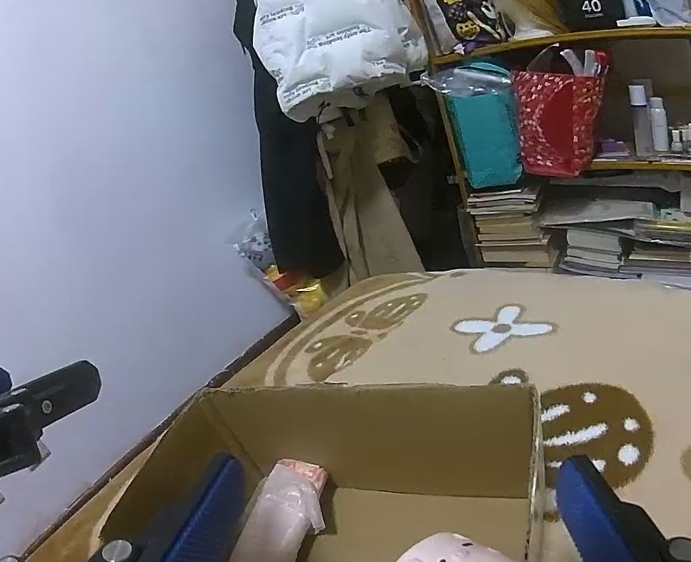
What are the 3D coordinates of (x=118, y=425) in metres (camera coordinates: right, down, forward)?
(-0.655, 0.379, 1.077)

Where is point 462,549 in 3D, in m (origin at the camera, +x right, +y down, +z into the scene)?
(0.056, 0.132, 0.182)

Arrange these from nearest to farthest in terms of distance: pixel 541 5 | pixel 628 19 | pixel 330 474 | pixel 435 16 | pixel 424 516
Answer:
pixel 424 516 < pixel 330 474 < pixel 628 19 < pixel 541 5 < pixel 435 16

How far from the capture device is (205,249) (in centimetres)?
124.8

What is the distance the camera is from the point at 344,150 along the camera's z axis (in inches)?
43.92

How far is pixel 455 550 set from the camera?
0.596 ft

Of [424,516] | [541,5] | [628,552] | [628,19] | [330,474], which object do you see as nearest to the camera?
[628,552]

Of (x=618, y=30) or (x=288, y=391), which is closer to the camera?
(x=288, y=391)

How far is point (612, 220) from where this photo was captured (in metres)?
0.942

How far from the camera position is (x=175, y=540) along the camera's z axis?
2.87 inches

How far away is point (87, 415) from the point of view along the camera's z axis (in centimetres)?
101.1

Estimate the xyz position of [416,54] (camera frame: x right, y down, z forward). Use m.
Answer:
(0.147, -0.534, 0.923)

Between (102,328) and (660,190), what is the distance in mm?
1475

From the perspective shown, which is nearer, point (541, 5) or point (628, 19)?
point (628, 19)

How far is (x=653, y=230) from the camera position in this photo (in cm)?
87.2

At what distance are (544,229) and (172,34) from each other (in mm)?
1211

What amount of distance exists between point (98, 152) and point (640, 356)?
1228 mm

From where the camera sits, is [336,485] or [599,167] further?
[599,167]

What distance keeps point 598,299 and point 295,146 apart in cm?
86.5

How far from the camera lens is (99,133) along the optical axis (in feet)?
3.304

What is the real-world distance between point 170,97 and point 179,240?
0.424 meters

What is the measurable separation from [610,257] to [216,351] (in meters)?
1.152

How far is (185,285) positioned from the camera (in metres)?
1.216
